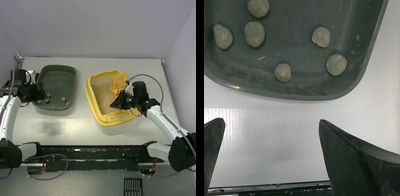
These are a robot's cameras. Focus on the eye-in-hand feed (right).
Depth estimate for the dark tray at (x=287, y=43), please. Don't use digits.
eleven inches

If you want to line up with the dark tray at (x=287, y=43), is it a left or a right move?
right

